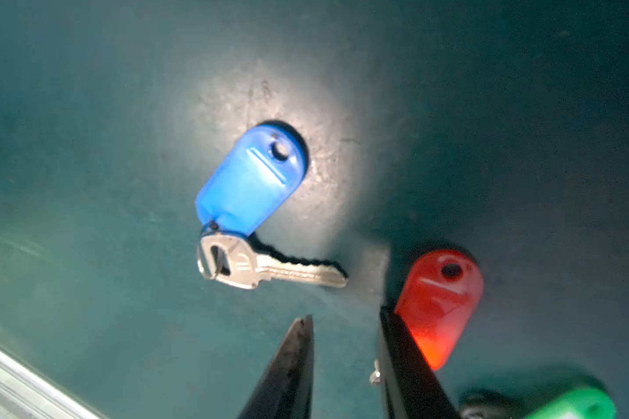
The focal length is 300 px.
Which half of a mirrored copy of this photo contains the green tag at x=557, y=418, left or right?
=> left
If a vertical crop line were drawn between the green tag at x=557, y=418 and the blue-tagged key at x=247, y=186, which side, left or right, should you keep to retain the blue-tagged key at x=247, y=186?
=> left
